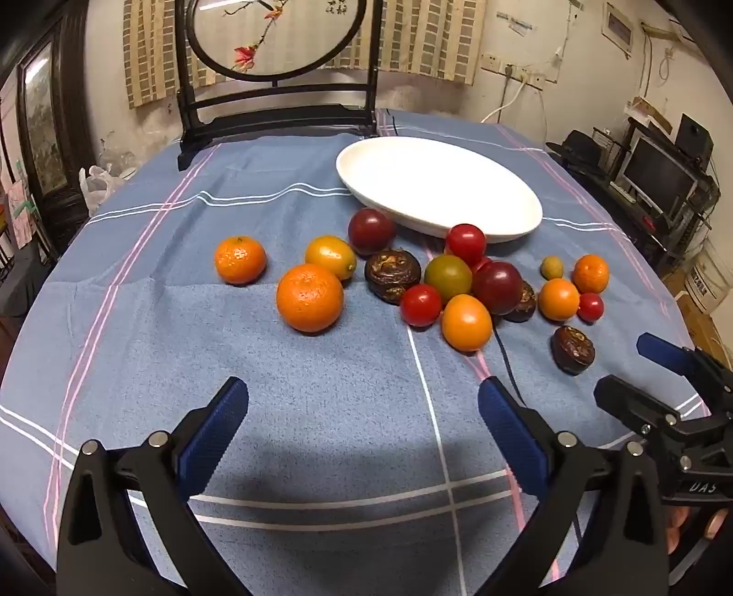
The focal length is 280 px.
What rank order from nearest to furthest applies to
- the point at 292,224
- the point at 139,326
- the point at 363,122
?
the point at 139,326, the point at 292,224, the point at 363,122

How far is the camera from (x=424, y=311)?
0.609 feet

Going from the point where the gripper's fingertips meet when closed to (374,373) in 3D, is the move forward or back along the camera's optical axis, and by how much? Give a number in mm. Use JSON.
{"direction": "forward", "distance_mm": 44}

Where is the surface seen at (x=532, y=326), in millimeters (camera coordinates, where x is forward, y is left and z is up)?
(206, -143, -21)

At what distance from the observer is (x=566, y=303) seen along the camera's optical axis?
0.627ft

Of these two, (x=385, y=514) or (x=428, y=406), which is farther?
(x=428, y=406)

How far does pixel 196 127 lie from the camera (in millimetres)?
389

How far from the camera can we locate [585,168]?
818mm

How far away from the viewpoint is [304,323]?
0.578 feet

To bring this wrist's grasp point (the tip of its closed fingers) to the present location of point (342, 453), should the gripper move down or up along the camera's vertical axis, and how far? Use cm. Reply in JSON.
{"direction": "down", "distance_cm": 5.0}

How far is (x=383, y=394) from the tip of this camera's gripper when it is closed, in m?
0.04

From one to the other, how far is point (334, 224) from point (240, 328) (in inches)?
5.54

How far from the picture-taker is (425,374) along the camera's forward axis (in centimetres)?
17.6

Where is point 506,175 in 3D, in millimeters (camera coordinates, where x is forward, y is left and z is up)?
(342, -209, 183)

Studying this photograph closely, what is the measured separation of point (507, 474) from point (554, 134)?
1547 mm

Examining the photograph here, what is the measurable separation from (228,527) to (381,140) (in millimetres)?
455

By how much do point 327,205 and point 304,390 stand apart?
0.20 metres

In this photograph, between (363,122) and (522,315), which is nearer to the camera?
(522,315)

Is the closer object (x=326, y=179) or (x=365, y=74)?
(x=326, y=179)

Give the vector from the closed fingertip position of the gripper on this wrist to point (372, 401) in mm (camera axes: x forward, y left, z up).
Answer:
(32, -6, -26)

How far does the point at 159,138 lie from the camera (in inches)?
34.77

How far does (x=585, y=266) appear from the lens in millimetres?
226

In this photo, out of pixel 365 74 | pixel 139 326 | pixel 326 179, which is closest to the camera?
pixel 139 326

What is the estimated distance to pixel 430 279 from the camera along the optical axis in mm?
203

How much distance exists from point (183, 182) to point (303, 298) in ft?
1.09

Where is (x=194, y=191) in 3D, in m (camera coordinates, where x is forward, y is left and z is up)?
(0.311, 0.226, 0.148)

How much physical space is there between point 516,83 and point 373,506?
1.46 metres
